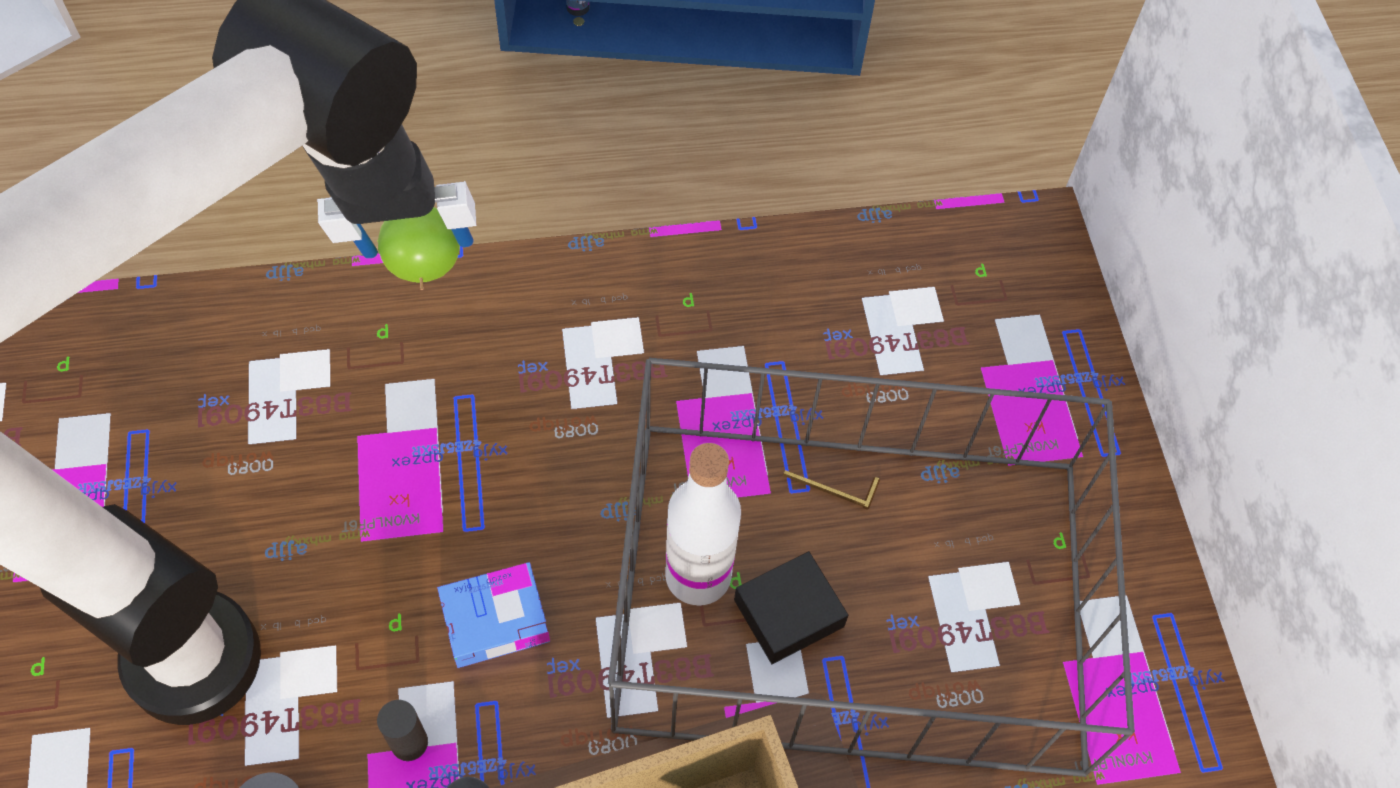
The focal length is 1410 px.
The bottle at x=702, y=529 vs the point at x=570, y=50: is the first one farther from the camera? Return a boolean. false
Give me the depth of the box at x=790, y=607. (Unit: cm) roughly 123 cm
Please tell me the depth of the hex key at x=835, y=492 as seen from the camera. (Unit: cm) roughly 132 cm
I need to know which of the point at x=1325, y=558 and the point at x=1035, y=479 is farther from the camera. the point at x=1035, y=479
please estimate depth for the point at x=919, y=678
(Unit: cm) roughly 124 cm
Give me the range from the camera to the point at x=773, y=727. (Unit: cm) roughly 109 cm
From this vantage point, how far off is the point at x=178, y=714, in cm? roughly 117 cm
